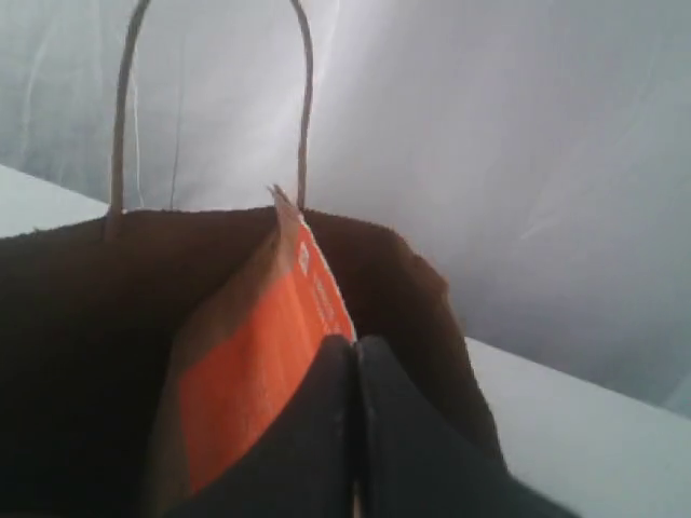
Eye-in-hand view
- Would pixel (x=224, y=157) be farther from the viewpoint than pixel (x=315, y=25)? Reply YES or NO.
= YES
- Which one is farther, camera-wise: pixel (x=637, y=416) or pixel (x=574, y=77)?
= pixel (x=637, y=416)
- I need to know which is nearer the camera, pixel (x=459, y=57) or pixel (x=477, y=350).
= pixel (x=459, y=57)
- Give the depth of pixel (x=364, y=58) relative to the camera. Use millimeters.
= 504
